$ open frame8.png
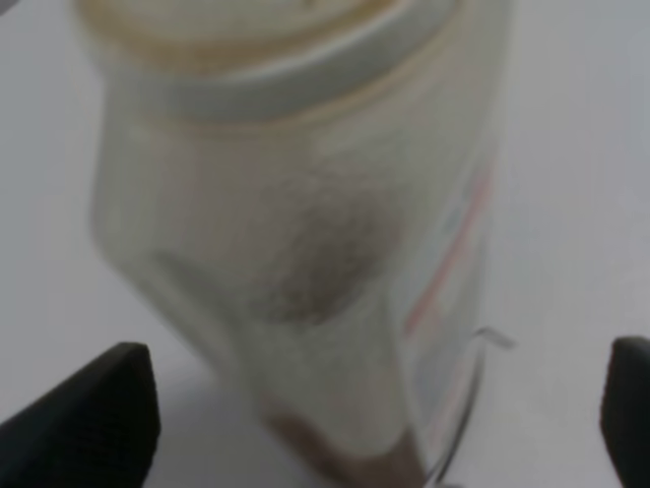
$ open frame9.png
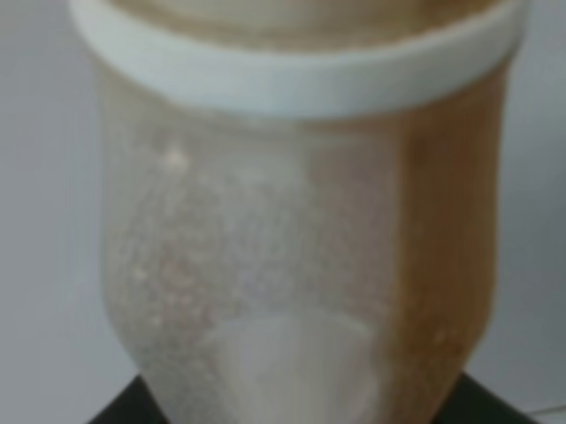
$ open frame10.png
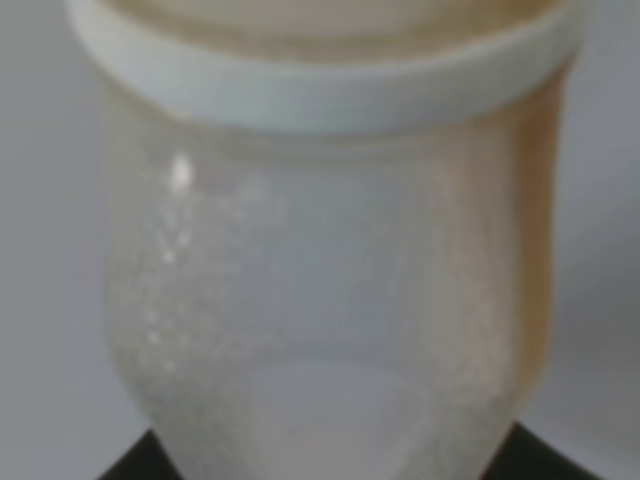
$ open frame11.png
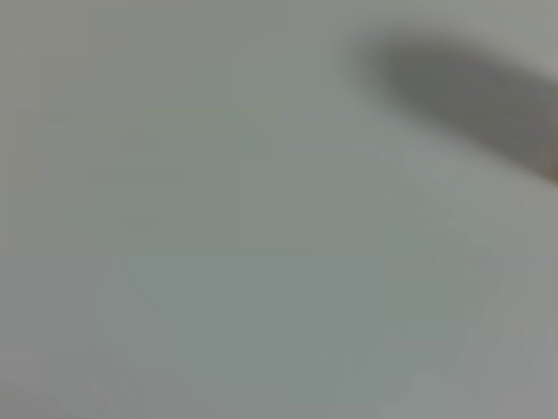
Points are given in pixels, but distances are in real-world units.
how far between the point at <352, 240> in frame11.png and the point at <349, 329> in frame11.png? 0.043m
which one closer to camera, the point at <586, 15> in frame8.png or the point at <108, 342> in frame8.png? The point at <108, 342> in frame8.png
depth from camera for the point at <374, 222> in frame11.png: 0.389m
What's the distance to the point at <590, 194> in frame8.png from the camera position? 0.176m
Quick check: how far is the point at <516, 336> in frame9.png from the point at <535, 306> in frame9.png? 0.016m
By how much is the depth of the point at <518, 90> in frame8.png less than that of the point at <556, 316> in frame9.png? 0.037m
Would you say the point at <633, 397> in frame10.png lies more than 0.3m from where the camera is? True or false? False
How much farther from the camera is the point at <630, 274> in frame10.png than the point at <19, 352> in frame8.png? 0.029m
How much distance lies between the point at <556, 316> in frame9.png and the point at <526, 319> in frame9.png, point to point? 0.014m
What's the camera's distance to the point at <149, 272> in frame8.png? 0.180m
